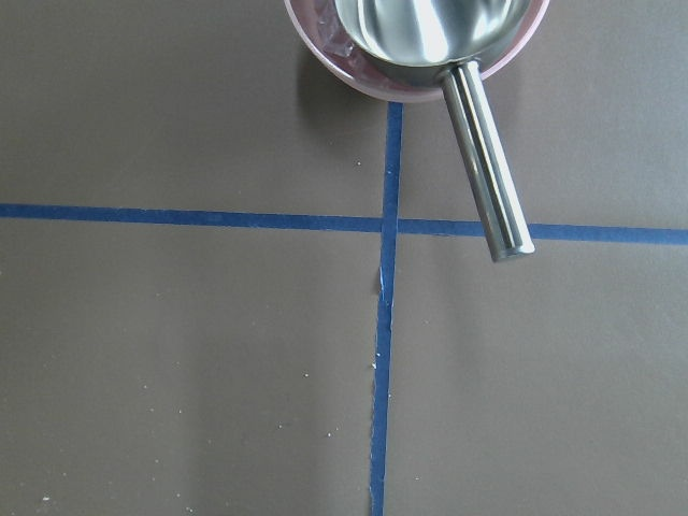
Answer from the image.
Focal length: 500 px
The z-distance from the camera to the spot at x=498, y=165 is 22.6 centimeters.
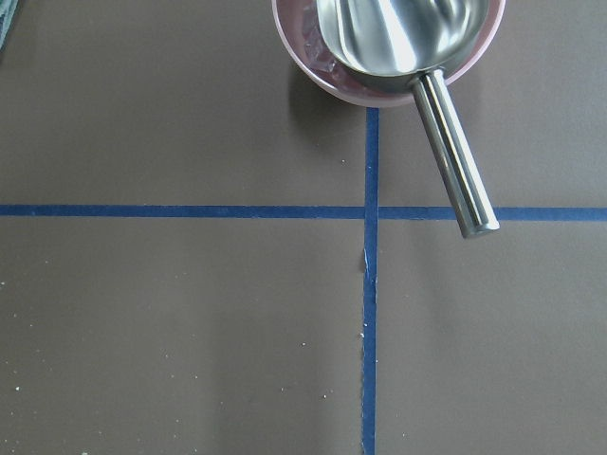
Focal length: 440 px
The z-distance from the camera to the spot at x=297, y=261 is 34.8 centimeters.
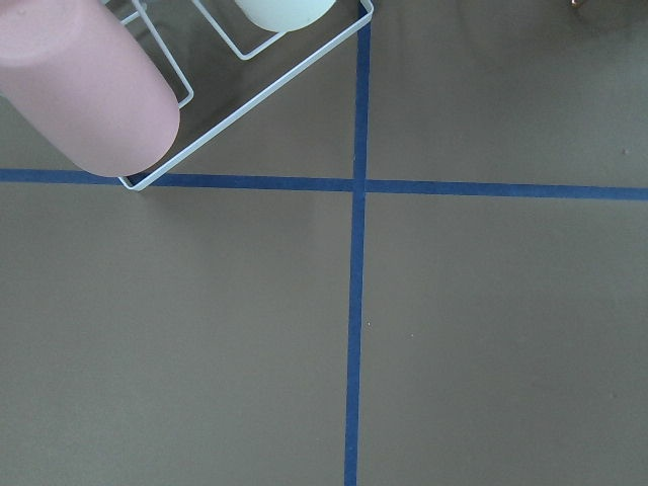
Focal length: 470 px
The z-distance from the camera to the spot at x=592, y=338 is 37.0 centimeters.
